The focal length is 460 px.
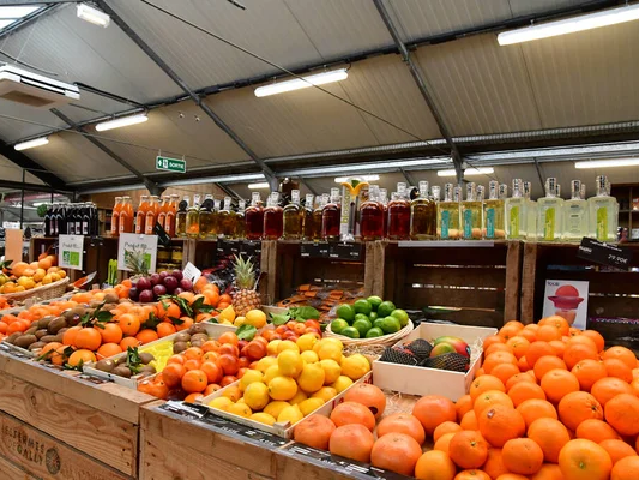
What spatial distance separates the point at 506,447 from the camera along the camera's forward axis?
101cm

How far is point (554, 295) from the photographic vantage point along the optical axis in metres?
2.03

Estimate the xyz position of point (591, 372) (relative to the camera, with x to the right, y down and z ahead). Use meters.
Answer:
(0.72, 0.35, 1.23)

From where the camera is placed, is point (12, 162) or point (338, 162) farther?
point (12, 162)

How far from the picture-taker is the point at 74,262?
3844 millimetres

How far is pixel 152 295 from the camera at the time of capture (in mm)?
2634

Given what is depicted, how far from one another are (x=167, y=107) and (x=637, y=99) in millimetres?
9424

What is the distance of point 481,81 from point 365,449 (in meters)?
7.66

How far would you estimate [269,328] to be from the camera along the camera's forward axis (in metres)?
2.13

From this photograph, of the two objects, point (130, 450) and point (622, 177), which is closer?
point (130, 450)

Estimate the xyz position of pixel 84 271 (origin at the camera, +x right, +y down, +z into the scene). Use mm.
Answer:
(-2099, 284, 4100)

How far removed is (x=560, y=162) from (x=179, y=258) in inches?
351

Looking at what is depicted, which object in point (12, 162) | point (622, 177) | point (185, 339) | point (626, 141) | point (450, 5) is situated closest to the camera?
point (185, 339)

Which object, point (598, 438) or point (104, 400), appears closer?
point (598, 438)

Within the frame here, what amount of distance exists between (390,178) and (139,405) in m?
10.5

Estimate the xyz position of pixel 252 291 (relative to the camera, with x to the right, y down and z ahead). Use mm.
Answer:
(-373, 283, 2556)

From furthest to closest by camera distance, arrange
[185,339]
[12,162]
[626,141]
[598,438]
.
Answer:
[12,162] → [626,141] → [185,339] → [598,438]

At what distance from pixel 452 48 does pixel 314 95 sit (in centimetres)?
284

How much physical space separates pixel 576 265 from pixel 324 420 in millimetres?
1495

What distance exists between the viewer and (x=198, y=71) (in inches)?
375

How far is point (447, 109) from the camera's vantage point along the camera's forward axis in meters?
8.33

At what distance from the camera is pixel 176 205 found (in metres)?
3.45

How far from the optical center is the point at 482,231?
2.14 meters
